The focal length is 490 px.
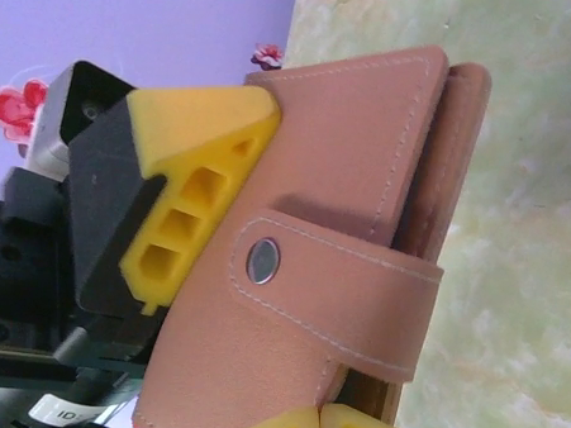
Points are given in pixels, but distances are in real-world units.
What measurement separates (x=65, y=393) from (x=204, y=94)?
10.5 centimetres

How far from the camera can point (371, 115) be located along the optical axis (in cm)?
10.6

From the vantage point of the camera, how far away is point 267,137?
0.129 metres

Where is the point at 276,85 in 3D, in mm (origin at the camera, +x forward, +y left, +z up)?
(135, 2, 35)

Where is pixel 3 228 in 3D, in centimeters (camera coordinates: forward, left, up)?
(14.7, 8.2, -0.4)

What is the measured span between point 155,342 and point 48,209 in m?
0.054

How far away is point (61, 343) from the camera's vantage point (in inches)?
5.25

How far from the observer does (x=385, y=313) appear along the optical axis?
0.280ft

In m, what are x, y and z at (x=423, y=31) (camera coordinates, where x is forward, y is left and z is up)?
(0.348, -0.097, 0.129)

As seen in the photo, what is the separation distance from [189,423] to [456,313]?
0.627 ft

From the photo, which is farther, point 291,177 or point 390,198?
point 291,177

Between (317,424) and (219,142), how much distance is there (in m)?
0.071

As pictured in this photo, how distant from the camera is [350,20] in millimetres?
447

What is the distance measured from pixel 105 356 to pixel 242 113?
0.255ft

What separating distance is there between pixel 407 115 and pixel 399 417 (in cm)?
24.3

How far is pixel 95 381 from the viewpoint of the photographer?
158mm

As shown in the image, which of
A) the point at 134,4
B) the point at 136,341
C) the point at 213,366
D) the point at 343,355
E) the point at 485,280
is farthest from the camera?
the point at 134,4

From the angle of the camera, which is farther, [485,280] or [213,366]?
[485,280]

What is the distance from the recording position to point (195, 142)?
0.397 ft

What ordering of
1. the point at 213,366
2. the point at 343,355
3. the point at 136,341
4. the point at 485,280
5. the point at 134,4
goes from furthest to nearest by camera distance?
1. the point at 134,4
2. the point at 485,280
3. the point at 136,341
4. the point at 213,366
5. the point at 343,355

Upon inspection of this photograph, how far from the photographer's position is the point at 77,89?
0.195m

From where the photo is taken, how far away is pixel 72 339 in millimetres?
130

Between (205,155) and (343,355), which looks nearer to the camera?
(343,355)
